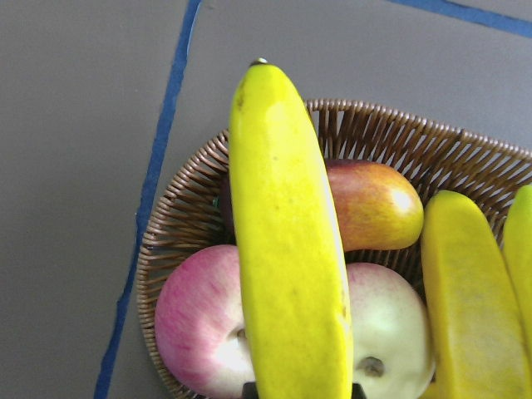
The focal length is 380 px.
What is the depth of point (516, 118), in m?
0.26
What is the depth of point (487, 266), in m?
0.19
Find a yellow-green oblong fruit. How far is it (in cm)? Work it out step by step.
Position in the image: (288, 243)
Edge pixels: (236, 237), (337, 227)
Span in pixels = sqrt((337 - 236)^2 + (237 - 227)^2) = 101 px
Real span ≈ 3.3 cm
Depth = focal length * real span / span in pixels = 380 * 3.3 / 101 = 12.4 cm
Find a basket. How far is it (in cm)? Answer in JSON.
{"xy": [438, 155], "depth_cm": 23.5}
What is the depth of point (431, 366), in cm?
19.9
